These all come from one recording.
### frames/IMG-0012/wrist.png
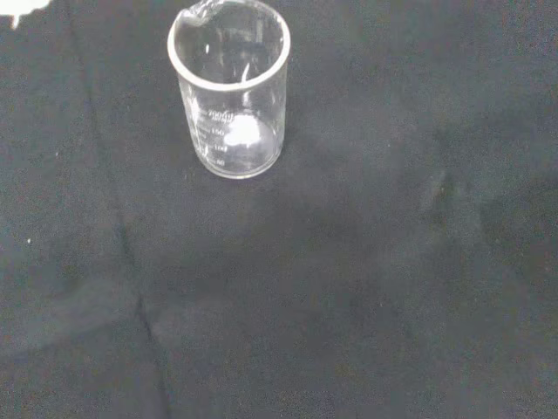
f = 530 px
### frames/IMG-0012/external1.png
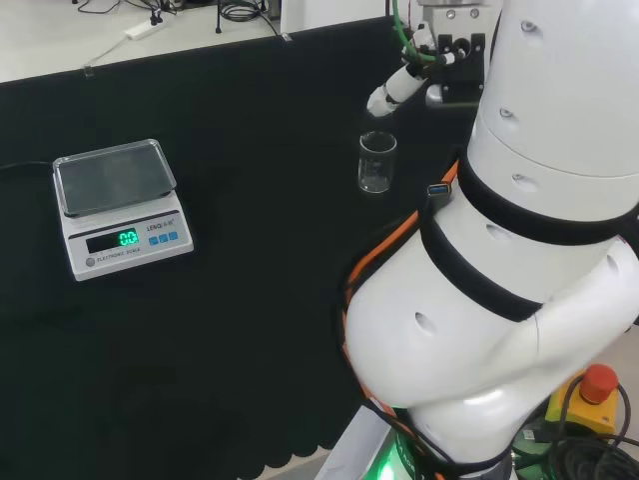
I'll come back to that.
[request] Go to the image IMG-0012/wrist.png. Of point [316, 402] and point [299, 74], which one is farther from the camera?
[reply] Point [299, 74].
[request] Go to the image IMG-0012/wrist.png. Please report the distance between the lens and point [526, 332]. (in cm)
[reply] Approx. 32.9 centimetres.
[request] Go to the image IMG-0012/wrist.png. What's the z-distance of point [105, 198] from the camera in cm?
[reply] Approx. 36.2 centimetres.
